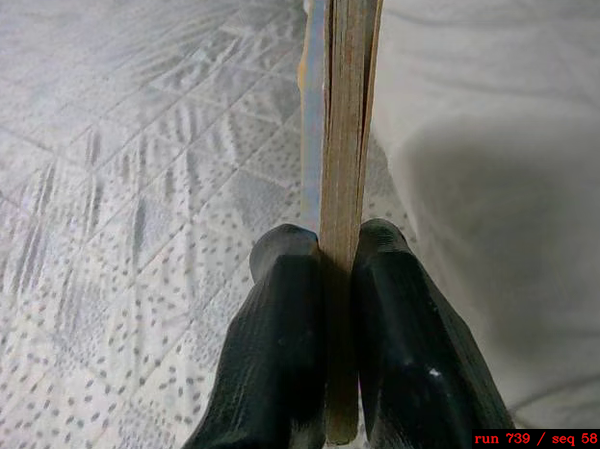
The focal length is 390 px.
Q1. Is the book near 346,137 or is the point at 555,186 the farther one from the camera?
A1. the point at 555,186

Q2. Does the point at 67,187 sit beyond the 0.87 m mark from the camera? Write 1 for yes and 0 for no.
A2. 0

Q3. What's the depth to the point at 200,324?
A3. 0.420 m

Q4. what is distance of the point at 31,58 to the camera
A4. 0.833 m

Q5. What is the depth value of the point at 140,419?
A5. 0.378 m

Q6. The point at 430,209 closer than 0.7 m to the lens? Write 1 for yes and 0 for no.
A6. 1

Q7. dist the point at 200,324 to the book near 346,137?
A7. 0.384 m

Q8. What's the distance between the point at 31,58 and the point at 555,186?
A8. 0.993 m

